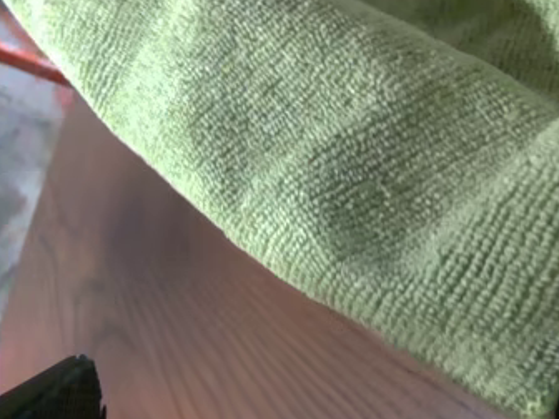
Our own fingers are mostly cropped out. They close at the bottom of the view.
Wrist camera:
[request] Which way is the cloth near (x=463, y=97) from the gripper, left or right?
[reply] Right.
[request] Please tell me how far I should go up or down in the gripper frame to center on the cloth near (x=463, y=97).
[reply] 4.5 centimetres up.
